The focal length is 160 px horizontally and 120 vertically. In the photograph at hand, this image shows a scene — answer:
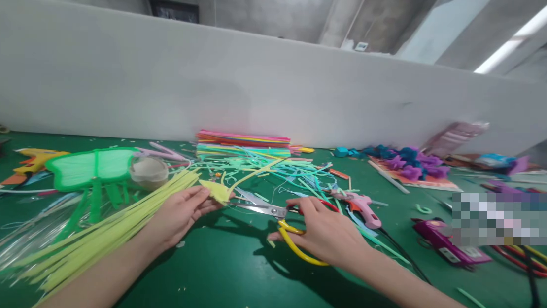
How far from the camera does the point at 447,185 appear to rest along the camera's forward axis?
0.62 meters

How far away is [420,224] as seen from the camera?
0.39 meters

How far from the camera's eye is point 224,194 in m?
0.26

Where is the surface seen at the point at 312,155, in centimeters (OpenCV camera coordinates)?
(14.9, 0.7, 65.2)

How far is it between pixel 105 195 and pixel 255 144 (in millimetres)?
407

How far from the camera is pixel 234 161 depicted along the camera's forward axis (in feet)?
1.58

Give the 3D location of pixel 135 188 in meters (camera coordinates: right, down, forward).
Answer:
(-0.319, 0.106, 0.317)

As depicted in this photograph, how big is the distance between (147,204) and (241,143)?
1.066ft

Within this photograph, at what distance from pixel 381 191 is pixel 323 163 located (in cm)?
19.7

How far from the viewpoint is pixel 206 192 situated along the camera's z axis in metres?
0.25

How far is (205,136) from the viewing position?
18.67 inches

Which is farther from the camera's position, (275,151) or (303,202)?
(275,151)

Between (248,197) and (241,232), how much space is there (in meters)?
0.10

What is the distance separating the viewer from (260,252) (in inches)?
10.13

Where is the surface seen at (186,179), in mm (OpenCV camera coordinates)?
(-219, 83, 365)

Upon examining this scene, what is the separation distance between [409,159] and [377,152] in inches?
4.01

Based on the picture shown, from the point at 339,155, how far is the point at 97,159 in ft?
2.59

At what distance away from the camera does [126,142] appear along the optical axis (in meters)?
0.47

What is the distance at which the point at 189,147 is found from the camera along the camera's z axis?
519 mm
